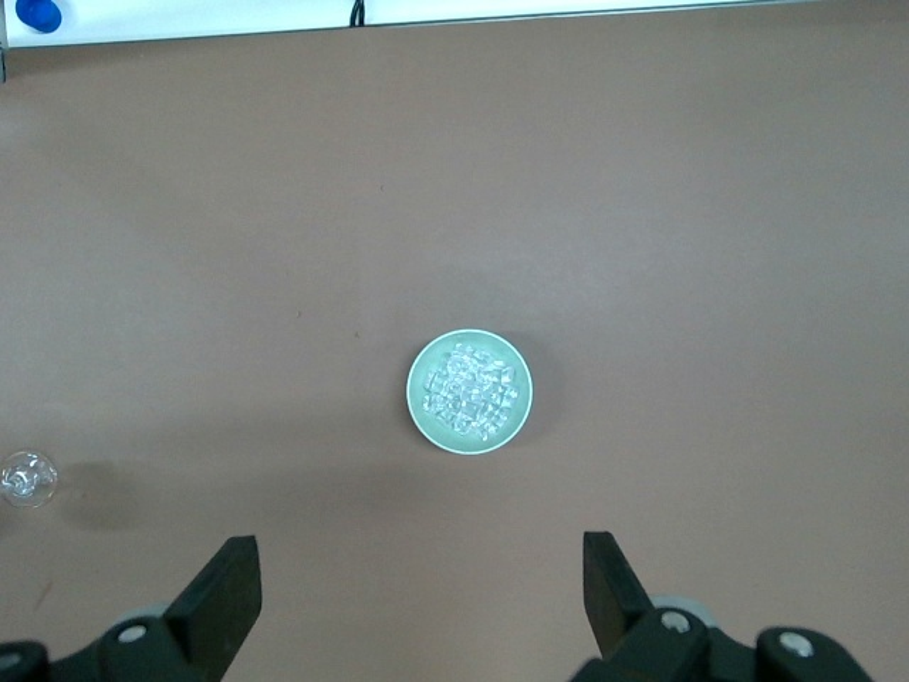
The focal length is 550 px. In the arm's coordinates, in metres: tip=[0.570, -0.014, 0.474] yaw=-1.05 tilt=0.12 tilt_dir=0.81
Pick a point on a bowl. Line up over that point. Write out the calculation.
Bowl: pixel (418, 394)
Where the gripper would land: (458, 394)
Gap right in the image ≈ -0.045 m
Gap up in the image ≈ 0.003 m
Image right, in the arm's axes = (cos(yaw), sin(yaw)) = (cos(-1.05), sin(-1.05)) = (0.498, -0.867)
Image up, in the arm's axes = (-sin(yaw), cos(yaw)) = (0.867, 0.498)
Move = gap right × image right + gap up × image up = -0.045 × (0.498, -0.867) + 0.003 × (0.867, 0.498) = (-0.020, 0.041) m
New position = tip + move = (0.570, -0.014) + (-0.020, 0.041) = (0.550, 0.027) m
Distance to move = √((-0.020)² + 0.041²) = 0.046 m
Lined up already (within 0.02 m)? 0.046 ≥ 0.02, so no
